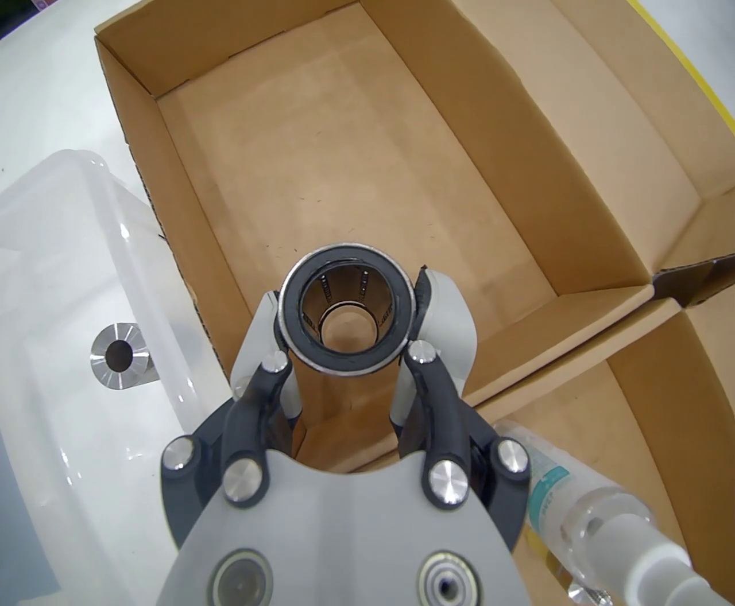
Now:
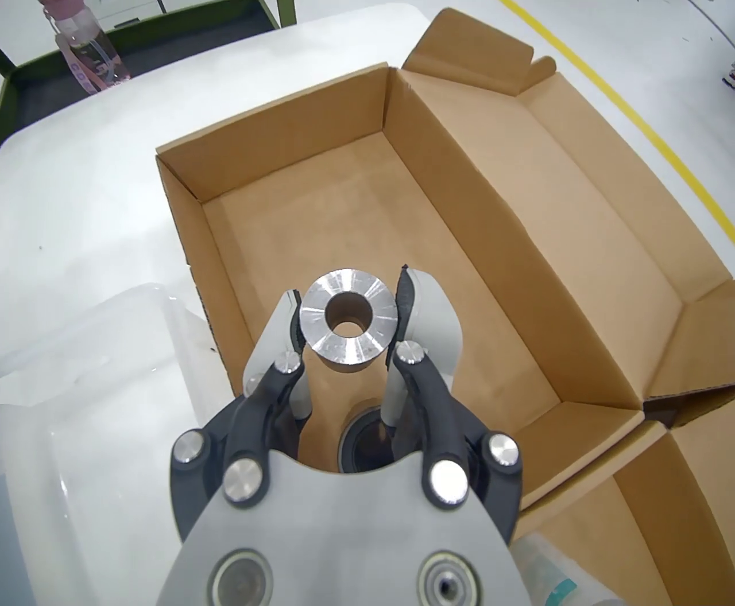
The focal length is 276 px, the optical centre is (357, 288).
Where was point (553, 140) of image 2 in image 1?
[562, 14]
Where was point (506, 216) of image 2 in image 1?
[498, 68]
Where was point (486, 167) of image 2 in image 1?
[475, 14]
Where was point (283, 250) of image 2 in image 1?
[247, 143]
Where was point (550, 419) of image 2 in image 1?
[544, 312]
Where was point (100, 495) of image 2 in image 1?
[81, 403]
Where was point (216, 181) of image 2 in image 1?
[168, 68]
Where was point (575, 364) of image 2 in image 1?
[574, 247]
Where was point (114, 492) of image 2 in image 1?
[95, 399]
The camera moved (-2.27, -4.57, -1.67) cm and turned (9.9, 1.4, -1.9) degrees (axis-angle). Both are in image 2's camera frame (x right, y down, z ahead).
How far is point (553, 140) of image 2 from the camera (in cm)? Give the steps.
Same point in image 1: (562, 14)
Lens distortion: too large to triangulate
Depth ≈ 30.1 cm
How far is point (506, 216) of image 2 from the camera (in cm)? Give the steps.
Same point in image 1: (498, 68)
Lens distortion: too large to triangulate
Depth ≈ 18.9 cm
